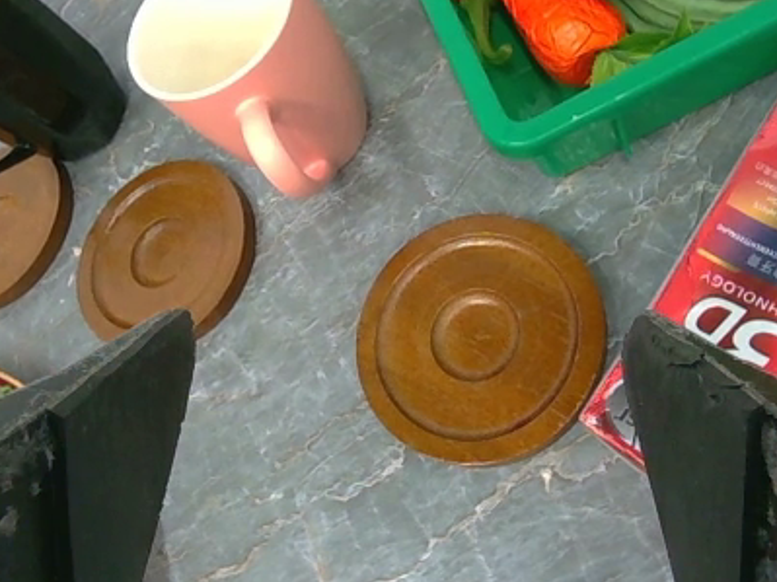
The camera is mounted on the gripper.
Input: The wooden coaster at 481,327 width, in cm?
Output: 10.8
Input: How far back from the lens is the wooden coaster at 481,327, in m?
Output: 0.328
